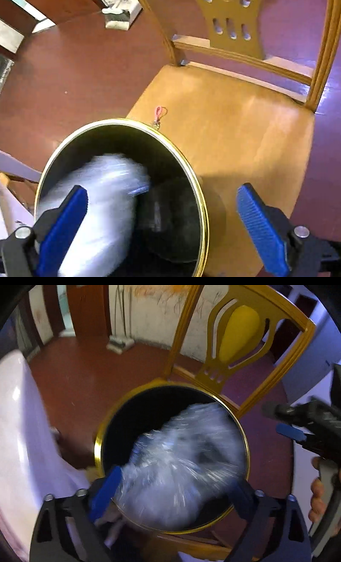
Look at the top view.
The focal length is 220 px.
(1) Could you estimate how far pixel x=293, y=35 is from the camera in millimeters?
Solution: 824 millimeters
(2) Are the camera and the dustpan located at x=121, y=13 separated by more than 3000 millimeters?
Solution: Nope
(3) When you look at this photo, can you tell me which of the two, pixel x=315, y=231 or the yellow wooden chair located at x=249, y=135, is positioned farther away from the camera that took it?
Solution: Pixel x=315, y=231
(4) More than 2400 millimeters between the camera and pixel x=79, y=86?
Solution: Nope
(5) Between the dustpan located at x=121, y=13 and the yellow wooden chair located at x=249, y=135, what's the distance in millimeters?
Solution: 1278 millimeters
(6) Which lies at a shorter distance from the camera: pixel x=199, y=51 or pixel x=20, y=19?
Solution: Pixel x=199, y=51
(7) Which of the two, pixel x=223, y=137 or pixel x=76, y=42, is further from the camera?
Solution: Pixel x=76, y=42
